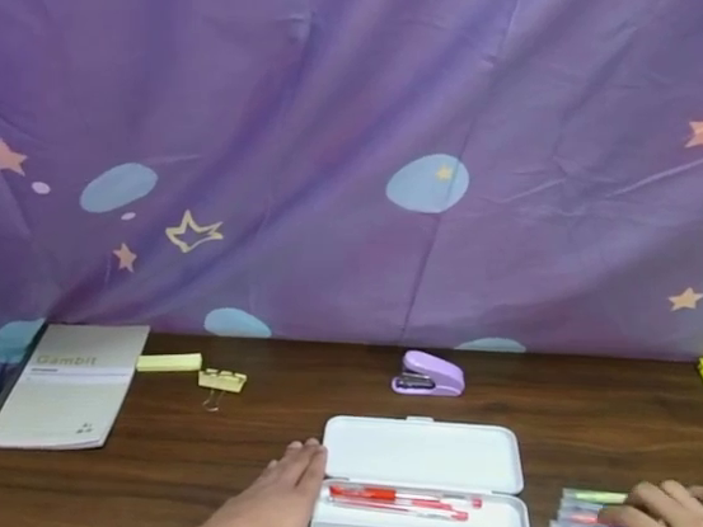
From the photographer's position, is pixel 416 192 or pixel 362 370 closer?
pixel 416 192

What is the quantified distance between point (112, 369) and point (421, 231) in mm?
419

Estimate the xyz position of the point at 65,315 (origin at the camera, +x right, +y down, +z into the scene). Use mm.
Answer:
(-369, 75, 784)

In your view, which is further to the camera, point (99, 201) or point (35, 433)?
point (35, 433)

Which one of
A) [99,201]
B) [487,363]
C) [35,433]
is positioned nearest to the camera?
[99,201]

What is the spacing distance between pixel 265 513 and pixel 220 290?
305 millimetres

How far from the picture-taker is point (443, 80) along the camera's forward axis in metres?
0.487

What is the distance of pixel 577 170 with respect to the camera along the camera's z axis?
557 millimetres

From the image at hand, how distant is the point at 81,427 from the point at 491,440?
446 mm

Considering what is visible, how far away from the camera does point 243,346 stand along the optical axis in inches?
30.99

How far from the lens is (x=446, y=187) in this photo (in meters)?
0.566

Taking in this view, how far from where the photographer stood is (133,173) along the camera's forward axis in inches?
22.24

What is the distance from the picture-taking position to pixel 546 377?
757 millimetres

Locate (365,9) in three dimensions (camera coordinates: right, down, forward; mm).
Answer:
(9, -203, 470)

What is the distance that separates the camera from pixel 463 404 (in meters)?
0.706

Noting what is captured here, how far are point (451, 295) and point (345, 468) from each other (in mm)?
234

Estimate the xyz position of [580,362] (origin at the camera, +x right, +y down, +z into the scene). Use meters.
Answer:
(0.286, 0.139, 0.786)

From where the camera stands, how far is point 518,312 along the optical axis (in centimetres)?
70.6

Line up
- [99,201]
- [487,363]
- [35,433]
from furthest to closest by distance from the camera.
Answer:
[487,363] > [35,433] > [99,201]

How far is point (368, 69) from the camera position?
0.496 meters

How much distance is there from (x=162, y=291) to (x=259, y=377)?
163 millimetres

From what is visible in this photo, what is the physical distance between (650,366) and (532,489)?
277 mm
